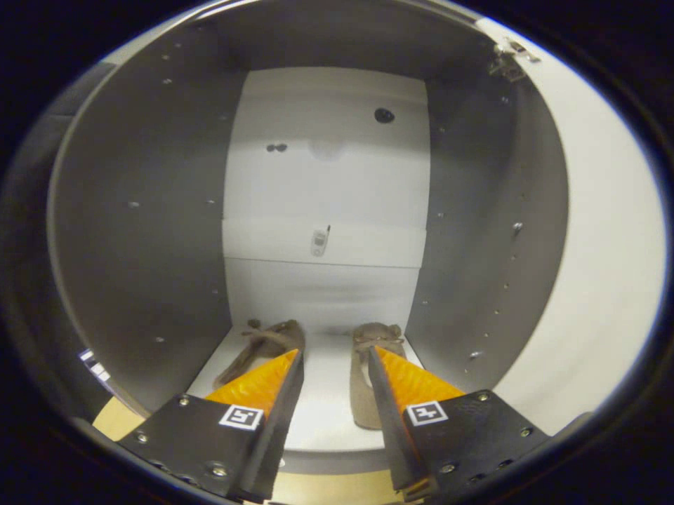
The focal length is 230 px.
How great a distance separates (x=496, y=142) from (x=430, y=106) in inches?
9.40

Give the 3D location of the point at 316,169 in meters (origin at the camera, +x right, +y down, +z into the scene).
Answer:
(-0.032, -0.156, 0.352)

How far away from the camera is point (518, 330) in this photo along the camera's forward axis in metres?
0.15

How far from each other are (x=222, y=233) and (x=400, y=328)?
0.38 m

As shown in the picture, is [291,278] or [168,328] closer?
[168,328]

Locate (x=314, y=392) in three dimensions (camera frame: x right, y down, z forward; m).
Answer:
(-0.030, 0.212, 0.250)

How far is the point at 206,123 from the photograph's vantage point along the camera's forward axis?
0.762 feet

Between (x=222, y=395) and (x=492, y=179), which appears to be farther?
(x=492, y=179)

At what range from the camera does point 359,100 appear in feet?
1.10

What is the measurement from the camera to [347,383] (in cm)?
27.5

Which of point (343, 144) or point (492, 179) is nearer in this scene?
point (492, 179)

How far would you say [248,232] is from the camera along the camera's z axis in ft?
1.18

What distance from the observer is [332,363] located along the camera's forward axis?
320 mm

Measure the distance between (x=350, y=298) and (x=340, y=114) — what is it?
37.7cm

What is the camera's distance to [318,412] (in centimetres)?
21.2

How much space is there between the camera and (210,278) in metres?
0.32

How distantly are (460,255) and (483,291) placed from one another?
7.2 centimetres
